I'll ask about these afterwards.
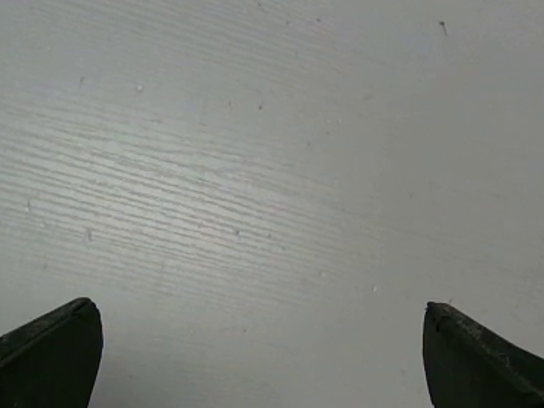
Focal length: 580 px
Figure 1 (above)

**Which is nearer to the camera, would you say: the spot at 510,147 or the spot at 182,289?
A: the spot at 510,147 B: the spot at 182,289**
B

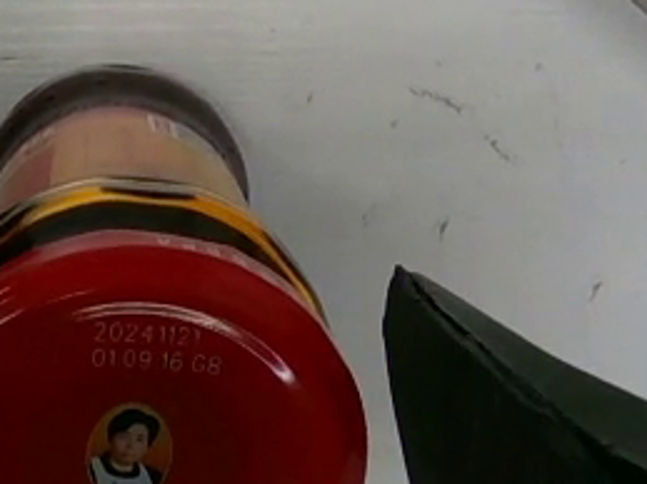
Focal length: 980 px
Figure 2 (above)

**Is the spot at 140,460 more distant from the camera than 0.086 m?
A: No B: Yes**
B

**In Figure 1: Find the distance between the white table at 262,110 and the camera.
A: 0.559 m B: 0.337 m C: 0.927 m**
B

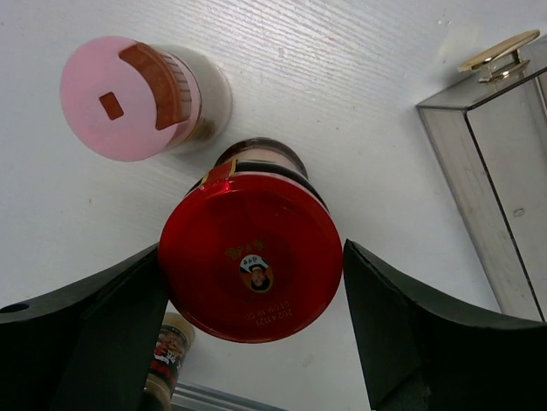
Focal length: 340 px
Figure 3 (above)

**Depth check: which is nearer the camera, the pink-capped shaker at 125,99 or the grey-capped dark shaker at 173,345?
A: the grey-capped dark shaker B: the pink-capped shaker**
B

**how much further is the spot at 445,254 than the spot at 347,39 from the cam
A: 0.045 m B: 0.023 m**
A

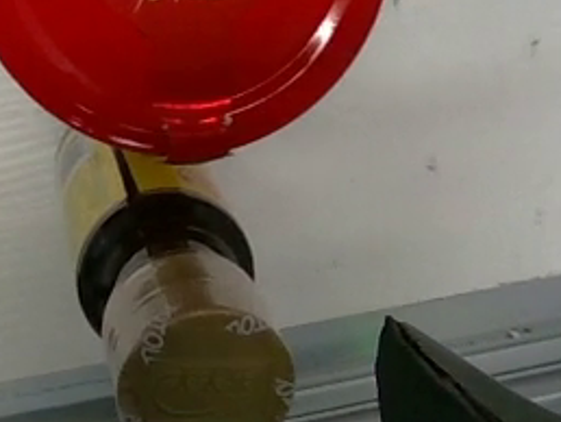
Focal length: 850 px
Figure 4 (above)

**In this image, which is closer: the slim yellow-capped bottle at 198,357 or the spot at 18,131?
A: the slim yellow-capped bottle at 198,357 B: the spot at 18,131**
A

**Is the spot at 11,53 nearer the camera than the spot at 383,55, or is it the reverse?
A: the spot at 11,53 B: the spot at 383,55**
A

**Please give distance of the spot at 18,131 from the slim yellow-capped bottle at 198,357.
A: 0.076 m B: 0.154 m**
B

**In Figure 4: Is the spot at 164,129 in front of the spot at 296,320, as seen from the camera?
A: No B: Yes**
B

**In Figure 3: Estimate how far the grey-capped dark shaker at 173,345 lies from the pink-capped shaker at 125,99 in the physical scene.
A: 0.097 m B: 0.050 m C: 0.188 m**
C

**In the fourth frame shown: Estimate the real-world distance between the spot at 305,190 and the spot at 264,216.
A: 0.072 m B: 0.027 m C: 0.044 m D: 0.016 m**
D

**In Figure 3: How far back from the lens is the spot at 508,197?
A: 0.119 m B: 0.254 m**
B

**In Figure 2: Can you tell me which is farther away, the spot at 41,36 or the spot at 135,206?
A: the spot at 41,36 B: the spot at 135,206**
A

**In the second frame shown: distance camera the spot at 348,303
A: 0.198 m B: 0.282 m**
B

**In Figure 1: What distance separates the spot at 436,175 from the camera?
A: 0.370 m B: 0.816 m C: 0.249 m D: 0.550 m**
A

